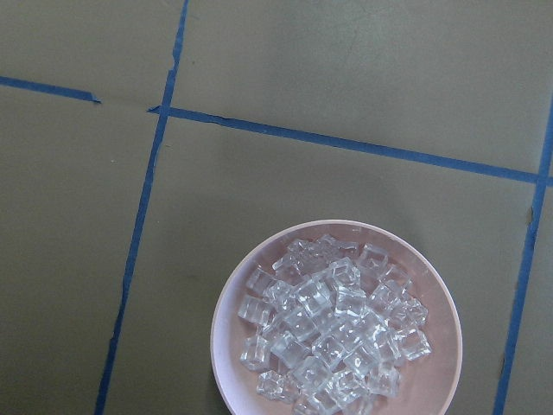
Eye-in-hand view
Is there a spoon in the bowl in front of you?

No

What's the range from the camera to the surface at column 70, row 79? Round it.

Approx. 18 inches.

Where along the depth axis is the surface at column 527, row 315, counting from the camera? Round it.

Approx. 16 inches.

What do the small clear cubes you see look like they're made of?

Clear plastic or ice

Is the pink bowl at column 225, row 346 farther from the camera than the surface at column 23, row 267?

No.

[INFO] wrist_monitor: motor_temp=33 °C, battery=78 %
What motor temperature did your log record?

The log recorded a motor temperature of 33 °C.

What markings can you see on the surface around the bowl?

Thin blue lines cross the surface, forming a rough grid.

